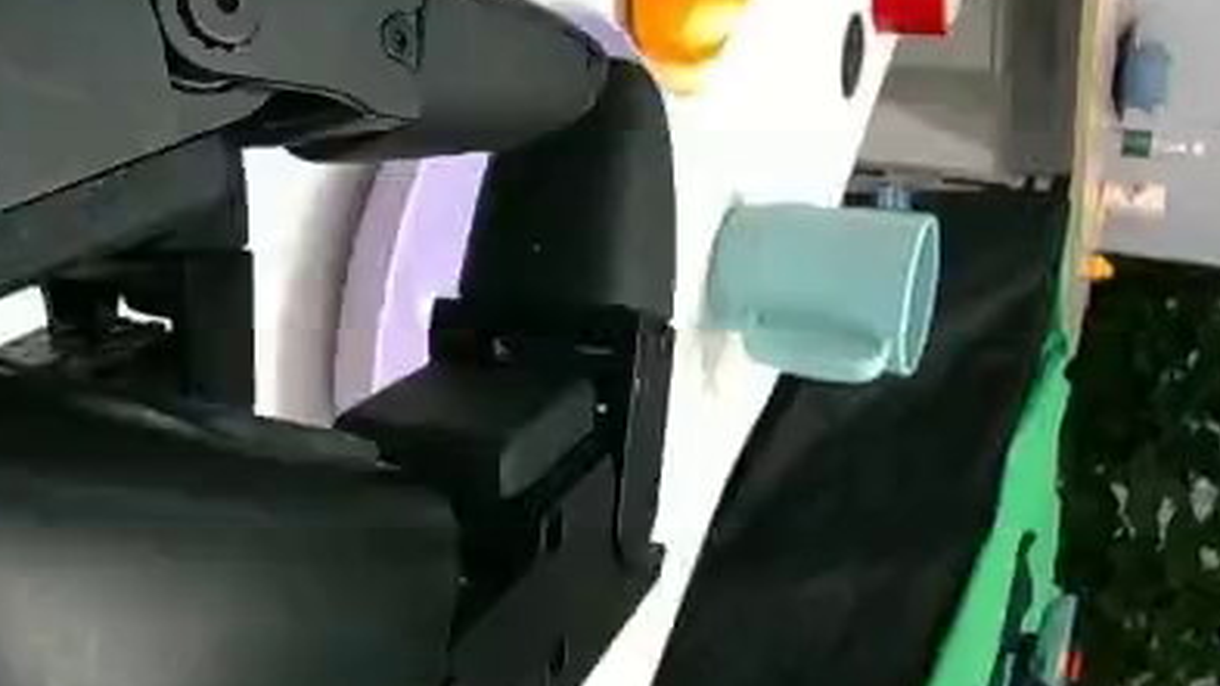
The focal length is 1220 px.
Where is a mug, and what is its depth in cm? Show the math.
Position in the image: (830, 290)
Opposite edges: (818, 381), (827, 208)
Span in pixels = sqrt((827 - 818)**2 + (381 - 208)**2) = 173 px
Real span ~ 8.3 cm
Depth = focal length * real span / span in pixels = 1220 * 8.3 / 173 = 58.5 cm
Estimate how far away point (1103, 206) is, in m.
2.356
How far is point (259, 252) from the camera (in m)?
0.293
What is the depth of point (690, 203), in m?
0.555
